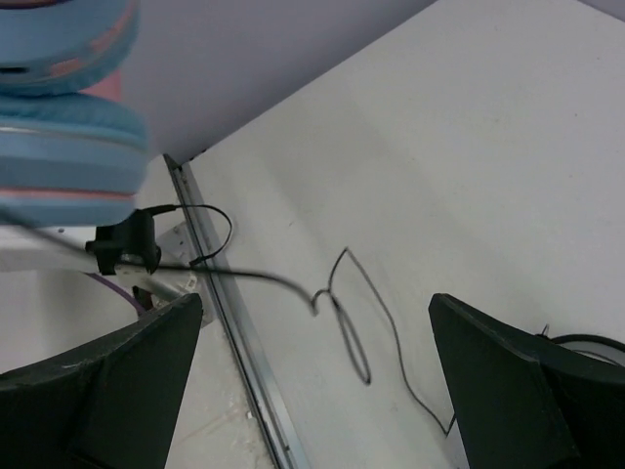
Query: Tell me which of the point at (501, 403) and the point at (512, 87) sits nearer to the lens.
Result: point at (501, 403)
Query: How much is the distance from the point at (312, 315) to the point at (379, 392) in mm?
Result: 128
Query: Is the point at (379, 392) or is the point at (312, 315) the farther one from the camera?
Result: point at (312, 315)
Query: Need depth of the point at (204, 319) from the camera. [mm]
Result: 550
Query: is the point at (295, 242) further away than 1000 millimeters from cam
Yes or no?
Result: No
Query: Length of the straight line joining the point at (501, 403) and the point at (512, 87) in mm?
Result: 605
Query: How far into the scene is the point at (407, 292), counting from the camera in mm?
Result: 481
